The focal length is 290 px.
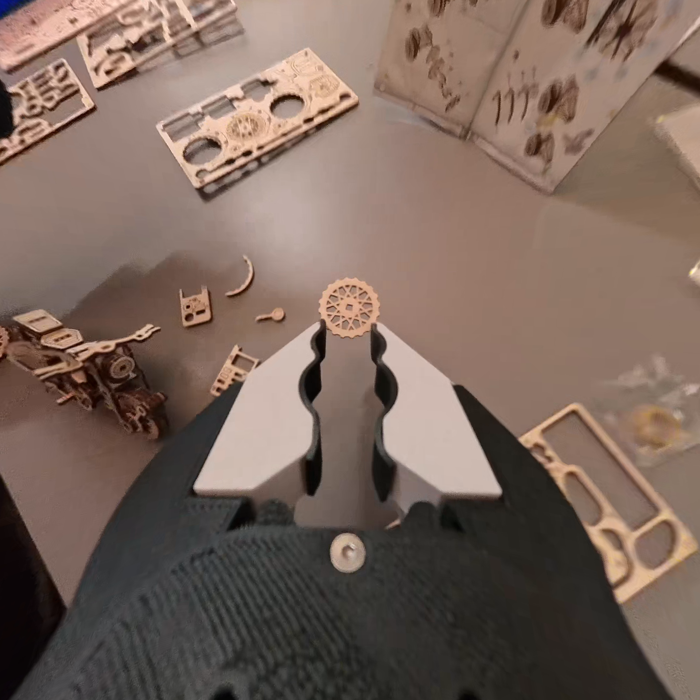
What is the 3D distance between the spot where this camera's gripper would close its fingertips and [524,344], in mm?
125

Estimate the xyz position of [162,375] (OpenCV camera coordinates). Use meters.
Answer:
(-0.136, 0.018, 0.213)

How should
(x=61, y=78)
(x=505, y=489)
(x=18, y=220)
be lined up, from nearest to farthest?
1. (x=505, y=489)
2. (x=18, y=220)
3. (x=61, y=78)

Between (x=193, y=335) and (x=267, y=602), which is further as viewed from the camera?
(x=193, y=335)

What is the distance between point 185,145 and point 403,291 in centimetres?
23.6

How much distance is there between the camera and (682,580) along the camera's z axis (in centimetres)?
15.5

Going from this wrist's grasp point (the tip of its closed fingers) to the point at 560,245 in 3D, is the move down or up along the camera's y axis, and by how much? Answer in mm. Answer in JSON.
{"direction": "up", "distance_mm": 61}

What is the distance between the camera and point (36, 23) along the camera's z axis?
13.17 inches

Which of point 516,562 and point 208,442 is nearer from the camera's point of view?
point 516,562

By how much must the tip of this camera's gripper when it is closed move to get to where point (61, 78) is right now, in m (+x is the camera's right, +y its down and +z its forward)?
(-0.302, -0.269, 0.154)

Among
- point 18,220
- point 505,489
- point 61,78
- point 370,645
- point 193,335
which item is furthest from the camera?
point 61,78

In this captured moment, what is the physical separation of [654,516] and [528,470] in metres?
0.17

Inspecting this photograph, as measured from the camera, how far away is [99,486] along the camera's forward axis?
0.20 m

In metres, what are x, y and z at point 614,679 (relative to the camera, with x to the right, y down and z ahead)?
(0.034, 0.043, 0.038)

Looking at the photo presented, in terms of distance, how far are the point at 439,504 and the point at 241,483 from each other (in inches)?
1.70

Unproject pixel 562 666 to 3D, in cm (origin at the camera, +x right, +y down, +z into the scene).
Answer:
(2.8, 4.2, 3.9)

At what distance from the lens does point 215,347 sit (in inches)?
8.48

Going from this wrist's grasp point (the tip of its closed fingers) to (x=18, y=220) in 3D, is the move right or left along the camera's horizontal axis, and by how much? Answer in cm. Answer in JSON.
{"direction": "left", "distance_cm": 29.9}

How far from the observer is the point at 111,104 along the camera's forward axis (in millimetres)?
294

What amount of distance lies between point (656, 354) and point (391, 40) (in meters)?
0.29

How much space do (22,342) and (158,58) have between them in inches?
12.63

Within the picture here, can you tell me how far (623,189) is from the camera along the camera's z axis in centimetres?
21.9

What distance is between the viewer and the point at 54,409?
0.701 ft

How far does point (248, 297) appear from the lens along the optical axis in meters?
0.22

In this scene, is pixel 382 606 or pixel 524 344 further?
pixel 524 344

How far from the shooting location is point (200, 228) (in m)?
0.24

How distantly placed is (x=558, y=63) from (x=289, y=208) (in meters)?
0.20
